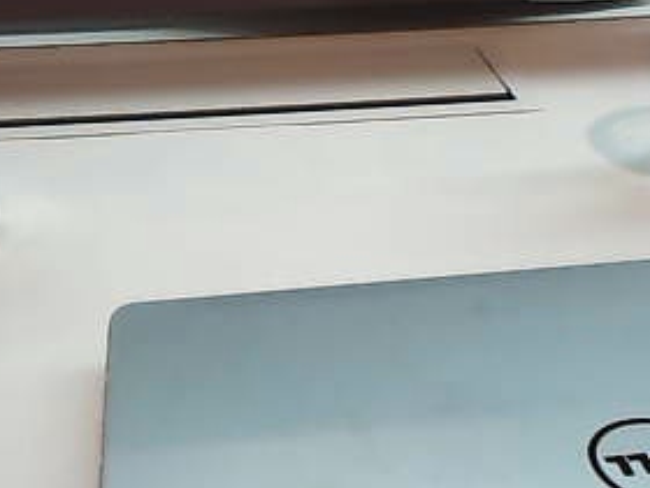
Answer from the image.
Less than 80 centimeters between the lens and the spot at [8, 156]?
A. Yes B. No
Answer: A. Yes
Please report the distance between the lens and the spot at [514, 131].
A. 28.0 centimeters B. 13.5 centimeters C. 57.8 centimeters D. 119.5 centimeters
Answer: C. 57.8 centimeters
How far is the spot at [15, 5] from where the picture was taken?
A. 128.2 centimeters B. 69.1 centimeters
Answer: B. 69.1 centimeters
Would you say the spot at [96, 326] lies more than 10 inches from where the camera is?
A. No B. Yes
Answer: B. Yes
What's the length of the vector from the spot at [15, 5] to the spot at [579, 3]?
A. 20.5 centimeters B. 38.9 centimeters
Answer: B. 38.9 centimeters
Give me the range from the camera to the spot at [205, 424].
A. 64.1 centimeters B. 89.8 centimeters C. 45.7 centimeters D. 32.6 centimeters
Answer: D. 32.6 centimeters
